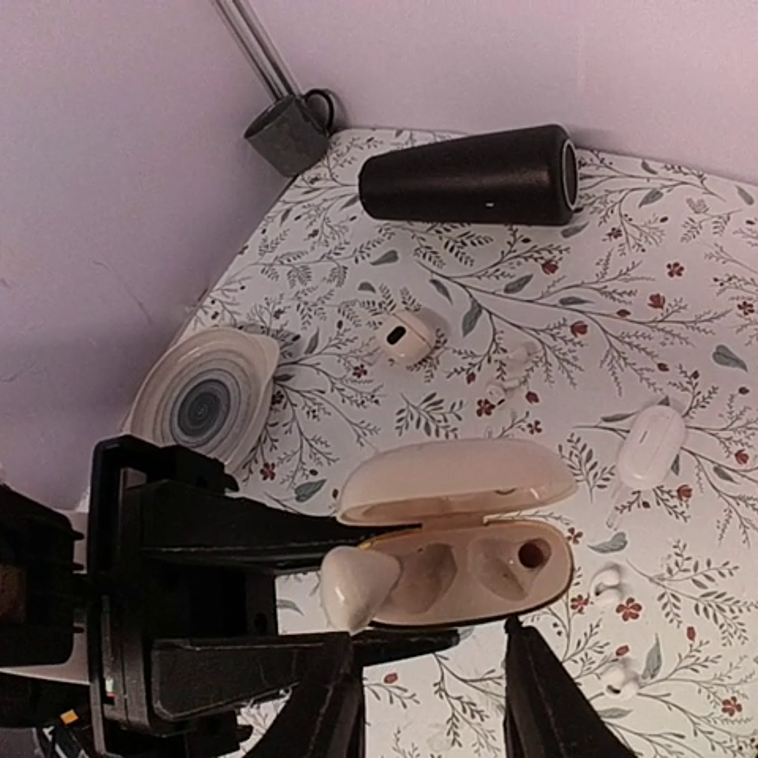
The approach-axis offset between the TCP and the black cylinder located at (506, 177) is 16.7 inches.
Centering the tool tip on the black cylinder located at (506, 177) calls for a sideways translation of 2.9 inches right.
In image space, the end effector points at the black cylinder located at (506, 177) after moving up.
